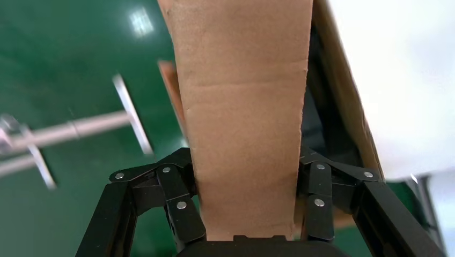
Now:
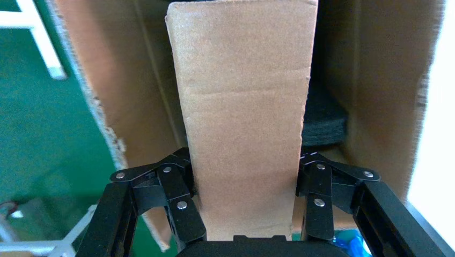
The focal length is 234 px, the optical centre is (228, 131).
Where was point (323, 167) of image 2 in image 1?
on the gripper
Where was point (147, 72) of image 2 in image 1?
hidden
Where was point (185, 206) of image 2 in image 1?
on the gripper
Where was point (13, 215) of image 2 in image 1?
out of view
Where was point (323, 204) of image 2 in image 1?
on the gripper
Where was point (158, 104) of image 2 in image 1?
hidden
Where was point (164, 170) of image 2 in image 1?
on the gripper
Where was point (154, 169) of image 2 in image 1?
on the gripper
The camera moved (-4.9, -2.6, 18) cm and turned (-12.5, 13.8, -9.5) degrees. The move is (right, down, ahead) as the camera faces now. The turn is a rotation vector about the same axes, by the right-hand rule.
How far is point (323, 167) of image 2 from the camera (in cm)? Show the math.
Same point in image 1: it moves with the camera, so can't triangulate
Estimated depth ≈ 12.3 cm
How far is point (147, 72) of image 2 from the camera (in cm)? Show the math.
Same point in image 1: hidden, so can't triangulate
Estimated depth ≈ 32.0 cm
